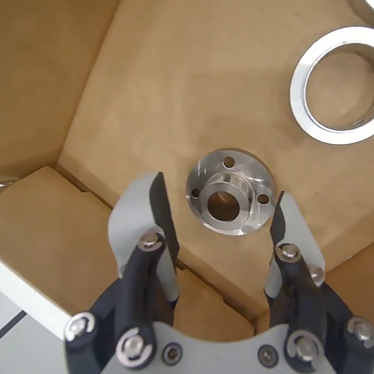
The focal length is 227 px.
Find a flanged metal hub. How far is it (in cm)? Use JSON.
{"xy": [231, 202], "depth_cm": 13.4}
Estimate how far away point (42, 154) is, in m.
0.158
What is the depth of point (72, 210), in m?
0.158
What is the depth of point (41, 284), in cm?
12.8
